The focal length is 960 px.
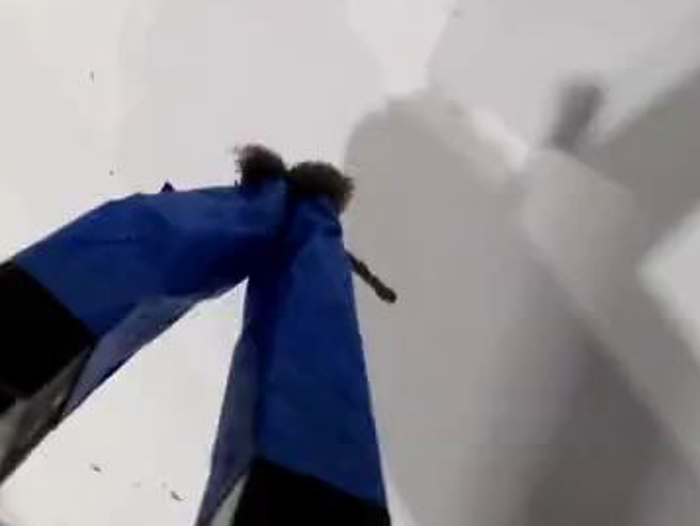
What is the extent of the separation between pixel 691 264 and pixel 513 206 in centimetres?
3.4

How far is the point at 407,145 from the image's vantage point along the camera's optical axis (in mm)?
200

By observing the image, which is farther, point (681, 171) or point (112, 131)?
point (112, 131)

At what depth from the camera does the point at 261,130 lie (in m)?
0.225

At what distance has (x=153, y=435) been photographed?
26.3 cm

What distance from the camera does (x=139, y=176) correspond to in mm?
254

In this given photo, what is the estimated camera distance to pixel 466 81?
19.0 centimetres

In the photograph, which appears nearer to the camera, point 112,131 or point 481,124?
point 481,124

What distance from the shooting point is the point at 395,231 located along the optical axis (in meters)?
0.204

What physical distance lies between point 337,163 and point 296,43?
0.096 feet

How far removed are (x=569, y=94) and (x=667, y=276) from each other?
0.120 ft

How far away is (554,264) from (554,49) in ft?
0.129

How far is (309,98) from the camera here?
0.215m

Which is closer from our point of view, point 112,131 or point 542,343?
point 542,343

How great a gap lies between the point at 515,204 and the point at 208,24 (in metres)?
0.093

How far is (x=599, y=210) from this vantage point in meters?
0.177

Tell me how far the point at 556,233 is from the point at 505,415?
38 mm

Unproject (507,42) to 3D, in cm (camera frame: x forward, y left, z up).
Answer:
(18.4, -2.9, 4.2)

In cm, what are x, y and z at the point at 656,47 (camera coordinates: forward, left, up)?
(16.8, -5.1, 3.6)

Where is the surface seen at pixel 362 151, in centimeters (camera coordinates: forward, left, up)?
(20.7, -0.3, 2.4)

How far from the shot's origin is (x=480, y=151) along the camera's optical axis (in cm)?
19.0
